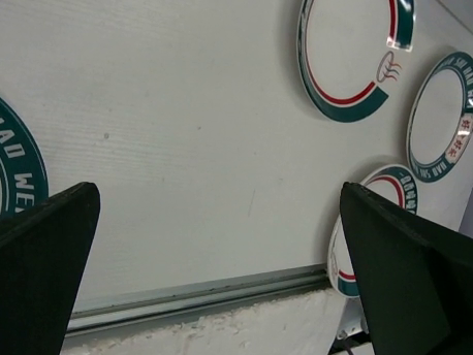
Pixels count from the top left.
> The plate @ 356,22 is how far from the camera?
about 45.2 centimeters
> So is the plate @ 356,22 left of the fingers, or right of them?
right
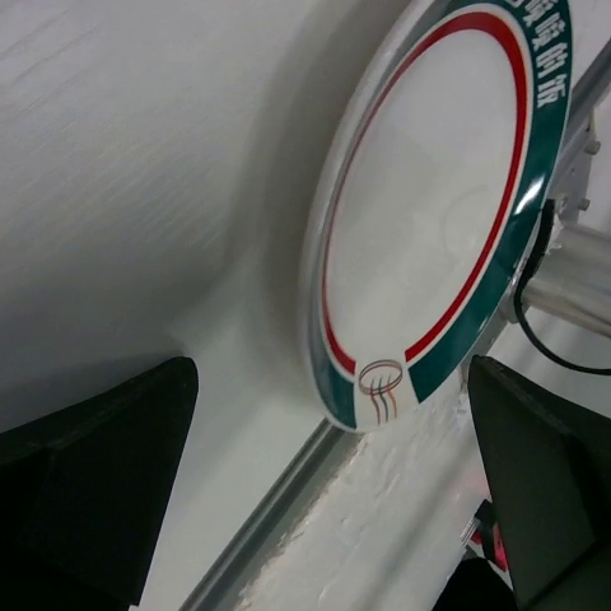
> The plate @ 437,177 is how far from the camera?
about 22.1 centimeters
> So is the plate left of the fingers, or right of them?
right
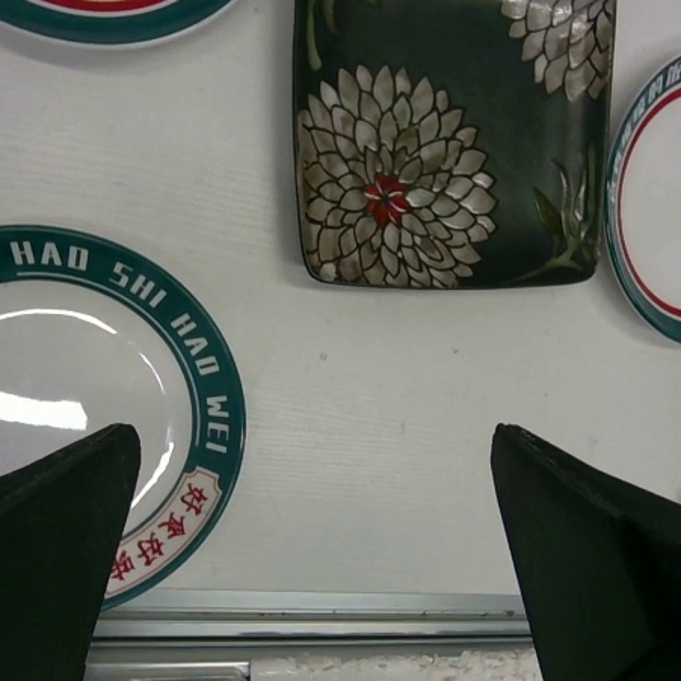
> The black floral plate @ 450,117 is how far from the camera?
about 33.2 centimeters
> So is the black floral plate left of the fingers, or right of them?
right
